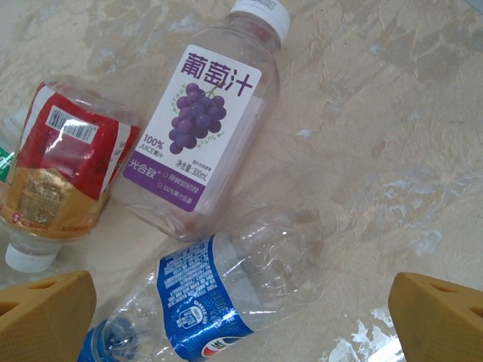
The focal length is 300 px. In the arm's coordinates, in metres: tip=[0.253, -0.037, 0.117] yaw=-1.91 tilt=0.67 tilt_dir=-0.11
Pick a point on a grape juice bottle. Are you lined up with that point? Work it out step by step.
Grape juice bottle: at (200, 128)
Spot straight below the gripper: (264, 266)
Offset right in the picture ≈ -0.037 m
Offset up in the picture ≈ 0.078 m
Picture right, in the arm's axes = (cos(yaw), sin(yaw)) = (cos(-1.91), sin(-1.91)) = (-0.333, -0.943)
Picture up, in the arm's axes = (-sin(yaw), cos(yaw)) = (0.943, -0.333)
Move = offset right * picture right + offset up * picture up = -0.037 * (-0.333, -0.943) + 0.078 * (0.943, -0.333) = (0.086, 0.009) m
Goal = tip + move = (0.253, -0.037) + (0.086, 0.009) = (0.339, -0.028) m
Distance to move = sqrt(0.086^2 + 0.009^2) = 0.086 m
Lined up (within 0.02 m)? 0.086 >= 0.02, so no
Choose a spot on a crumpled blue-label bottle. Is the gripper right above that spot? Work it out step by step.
Crumpled blue-label bottle: at (219, 290)
Spot straight below the gripper: (264, 266)
Offset right in the picture ≈ -0.023 m
Offset up in the picture ≈ -0.012 m
Picture right, in the arm's axes = (cos(yaw), sin(yaw)) = (cos(-1.91), sin(-1.91)) = (-0.333, -0.943)
Picture up, in the arm's axes = (-sin(yaw), cos(yaw)) = (0.943, -0.333)
Move = offset right * picture right + offset up * picture up = -0.023 * (-0.333, -0.943) + (-0.012) * (0.943, -0.333) = (-0.004, 0.026) m
Goal = tip + move = (0.253, -0.037) + (-0.004, 0.026) = (0.249, -0.011) m
Distance to move = sqrt((-0.004)^2 + 0.026^2) = 0.026 m
Lined up (within 0.02 m)? 0.026 >= 0.02, so no
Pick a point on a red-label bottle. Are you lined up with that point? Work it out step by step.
Red-label bottle: at (64, 163)
Spot straight below the gripper: (264, 266)
Offset right in the picture ≈ -0.112 m
Offset up in the picture ≈ 0.056 m
Picture right, in the arm's axes = (cos(yaw), sin(yaw)) = (cos(-1.91), sin(-1.91)) = (-0.333, -0.943)
Picture up, in the arm's axes = (-sin(yaw), cos(yaw)) = (0.943, -0.333)
Move = offset right * picture right + offset up * picture up = -0.112 * (-0.333, -0.943) + 0.056 * (0.943, -0.333) = (0.090, 0.087) m
Goal = tip + move = (0.253, -0.037) + (0.090, 0.087) = (0.343, 0.050) m
Distance to move = sqrt(0.090^2 + 0.087^2) = 0.125 m
Lined up (within 0.02 m)? 0.125 >= 0.02, so no
